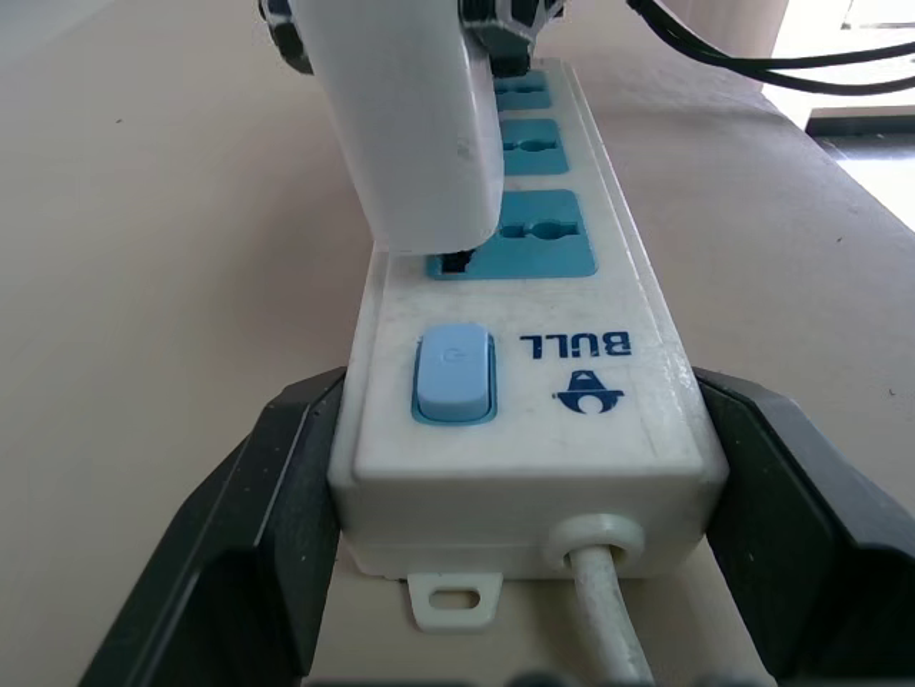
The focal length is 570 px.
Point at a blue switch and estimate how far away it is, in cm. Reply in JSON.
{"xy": [453, 375], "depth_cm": 8.7}
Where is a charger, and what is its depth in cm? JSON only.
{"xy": [408, 129], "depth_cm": 8.2}
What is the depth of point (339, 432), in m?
0.085
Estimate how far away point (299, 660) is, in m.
0.070
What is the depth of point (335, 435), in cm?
8.6
